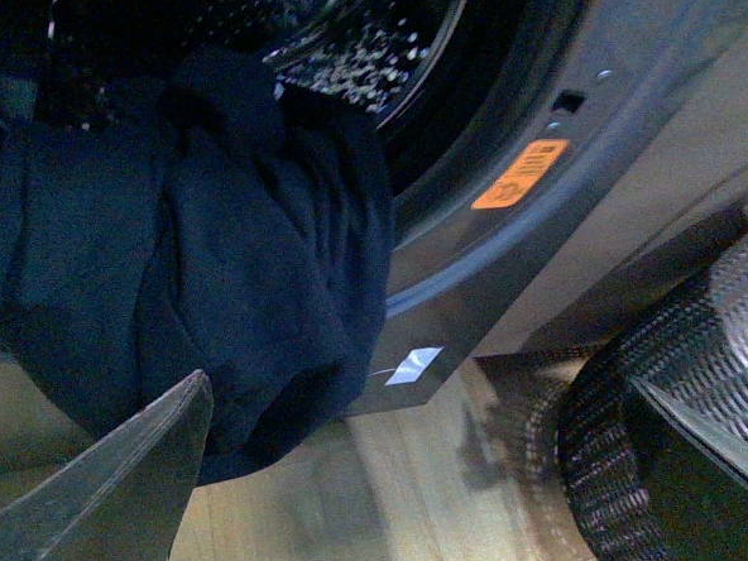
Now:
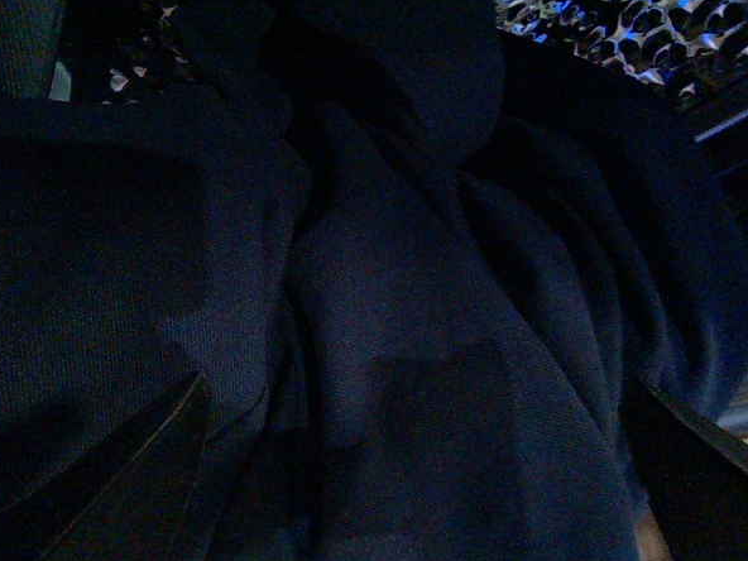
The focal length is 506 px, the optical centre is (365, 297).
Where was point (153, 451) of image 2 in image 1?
on the gripper
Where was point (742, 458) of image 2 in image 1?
on the gripper
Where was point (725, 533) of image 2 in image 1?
on the gripper
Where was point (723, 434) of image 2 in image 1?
on the gripper
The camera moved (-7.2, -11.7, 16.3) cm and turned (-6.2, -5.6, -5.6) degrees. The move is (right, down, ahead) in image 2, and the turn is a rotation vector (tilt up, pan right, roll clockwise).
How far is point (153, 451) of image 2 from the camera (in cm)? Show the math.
In image 1: it moves with the camera, so can't triangulate
Estimated depth ≈ 7.9 cm
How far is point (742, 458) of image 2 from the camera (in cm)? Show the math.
In image 1: it moves with the camera, so can't triangulate
Estimated depth ≈ 7.5 cm
